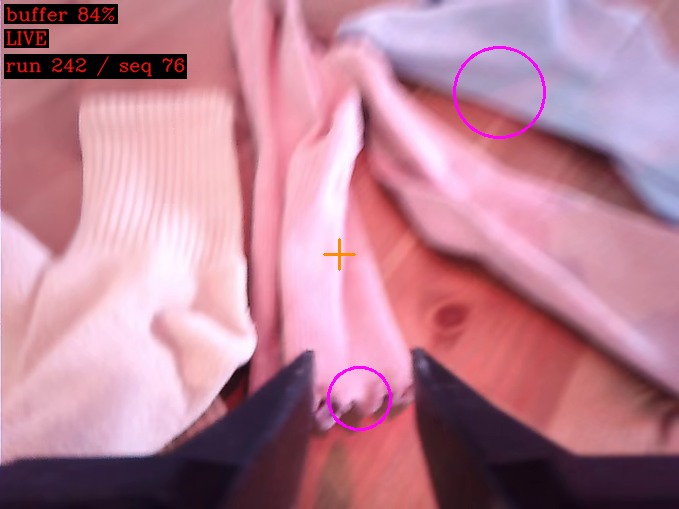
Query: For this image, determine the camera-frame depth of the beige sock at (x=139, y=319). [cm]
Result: 16.1 cm
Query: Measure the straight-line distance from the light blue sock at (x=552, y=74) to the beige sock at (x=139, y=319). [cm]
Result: 23.8 cm
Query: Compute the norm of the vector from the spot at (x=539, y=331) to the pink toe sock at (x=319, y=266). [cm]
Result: 10.2 cm
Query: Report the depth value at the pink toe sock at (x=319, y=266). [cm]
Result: 19.4 cm
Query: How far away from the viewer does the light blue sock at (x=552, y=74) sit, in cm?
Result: 26.1 cm
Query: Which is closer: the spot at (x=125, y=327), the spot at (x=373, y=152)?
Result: The spot at (x=125, y=327)
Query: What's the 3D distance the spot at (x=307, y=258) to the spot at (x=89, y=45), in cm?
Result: 18.1 cm
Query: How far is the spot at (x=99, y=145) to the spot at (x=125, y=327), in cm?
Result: 10.1 cm
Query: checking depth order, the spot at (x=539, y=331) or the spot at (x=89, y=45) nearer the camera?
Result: The spot at (x=539, y=331)
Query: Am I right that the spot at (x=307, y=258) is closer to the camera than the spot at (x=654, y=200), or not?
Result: Yes
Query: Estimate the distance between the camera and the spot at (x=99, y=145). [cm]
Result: 21.5 cm
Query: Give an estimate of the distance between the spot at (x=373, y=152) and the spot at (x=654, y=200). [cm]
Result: 14.9 cm
